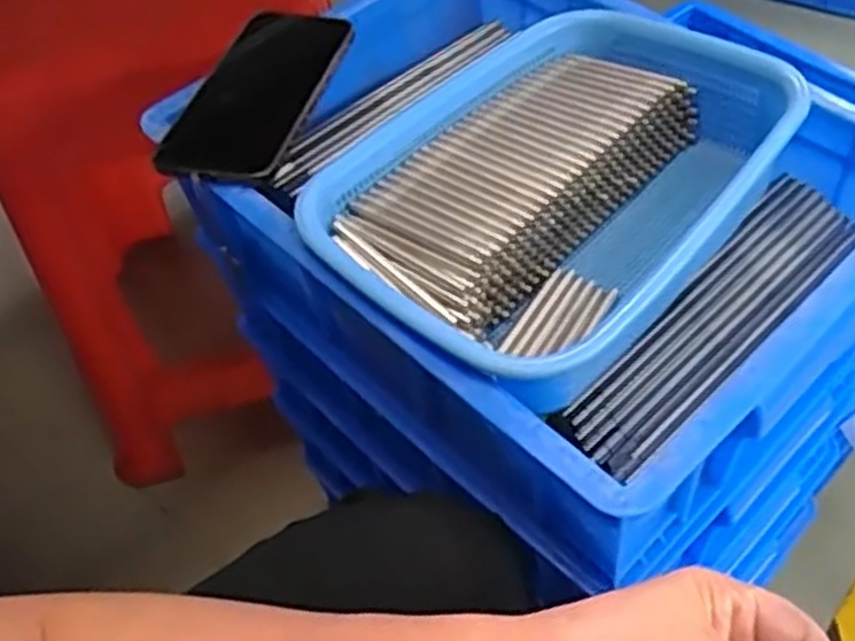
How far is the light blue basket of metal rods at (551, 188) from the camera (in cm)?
53.3
